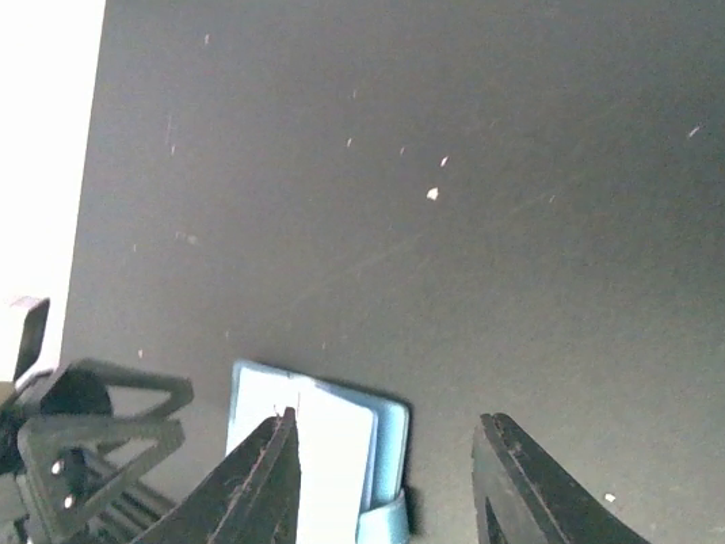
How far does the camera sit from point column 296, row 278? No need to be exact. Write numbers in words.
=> fourteen inches
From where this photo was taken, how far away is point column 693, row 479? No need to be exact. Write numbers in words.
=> seven inches
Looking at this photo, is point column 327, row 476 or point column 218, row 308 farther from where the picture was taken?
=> point column 218, row 308
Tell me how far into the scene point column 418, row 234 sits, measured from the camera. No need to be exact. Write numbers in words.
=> eleven inches
